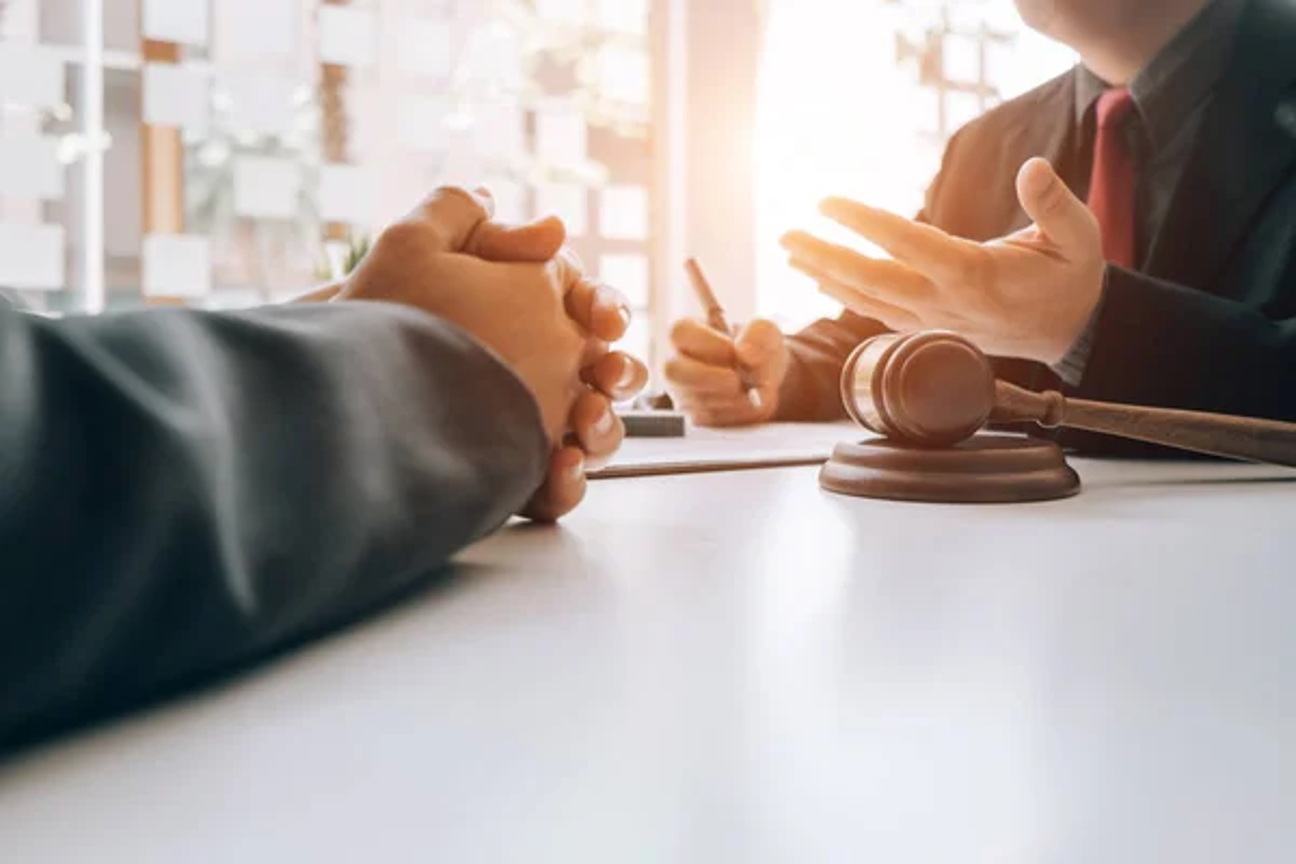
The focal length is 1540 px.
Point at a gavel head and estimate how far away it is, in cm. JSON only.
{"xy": [919, 387], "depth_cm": 70.6}
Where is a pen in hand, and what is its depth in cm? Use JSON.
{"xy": [720, 325], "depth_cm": 127.1}
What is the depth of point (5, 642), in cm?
44.7
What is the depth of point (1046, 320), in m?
0.851
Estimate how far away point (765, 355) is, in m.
1.205
